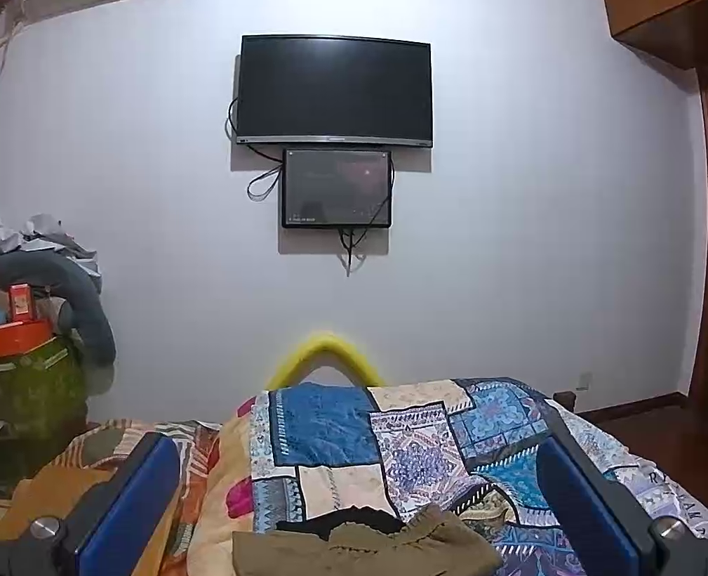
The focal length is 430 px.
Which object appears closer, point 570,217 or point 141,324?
point 141,324

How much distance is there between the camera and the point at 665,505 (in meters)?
0.54

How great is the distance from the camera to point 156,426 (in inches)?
39.06

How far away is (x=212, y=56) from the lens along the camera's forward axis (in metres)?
1.45

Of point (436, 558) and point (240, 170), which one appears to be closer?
point (436, 558)

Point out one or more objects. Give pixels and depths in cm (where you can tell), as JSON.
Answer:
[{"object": "TV", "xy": [335, 90], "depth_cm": 145.7}, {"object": "dark garment", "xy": [335, 522]}, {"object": "green bin", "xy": [5, 395], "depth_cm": 104.6}]

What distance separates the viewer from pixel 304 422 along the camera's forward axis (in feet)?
2.77

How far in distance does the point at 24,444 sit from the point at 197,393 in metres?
0.74

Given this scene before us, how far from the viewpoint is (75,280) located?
1335mm

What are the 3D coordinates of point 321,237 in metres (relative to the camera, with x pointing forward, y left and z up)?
(1.609, 0.123, 0.189)

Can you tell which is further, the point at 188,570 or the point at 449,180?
the point at 449,180

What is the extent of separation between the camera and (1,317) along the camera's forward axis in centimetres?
111.1

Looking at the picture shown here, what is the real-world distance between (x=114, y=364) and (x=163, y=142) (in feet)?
2.95

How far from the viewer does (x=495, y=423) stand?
85.0 cm

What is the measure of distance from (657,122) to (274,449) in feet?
7.79

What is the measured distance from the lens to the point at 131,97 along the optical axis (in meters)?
1.42

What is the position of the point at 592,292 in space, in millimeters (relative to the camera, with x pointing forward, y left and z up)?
(1825, -1130, -8)

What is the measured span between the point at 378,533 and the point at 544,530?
238 millimetres
